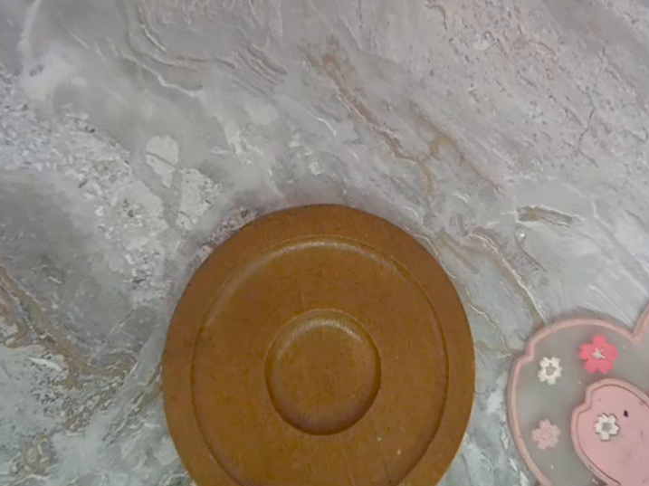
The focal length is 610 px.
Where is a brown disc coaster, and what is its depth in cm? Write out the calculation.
Location: (317, 356)
Endpoints: (162, 374), (473, 374)
Apparent span = 473 - 162 = 311 px
Actual span ~ 10.8 cm
Distance = focal length * actual span / apparent span = 610 * 10.8 / 311 = 21.2 cm
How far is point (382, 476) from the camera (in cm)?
21.5
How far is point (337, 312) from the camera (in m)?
0.219
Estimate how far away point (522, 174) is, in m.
0.246
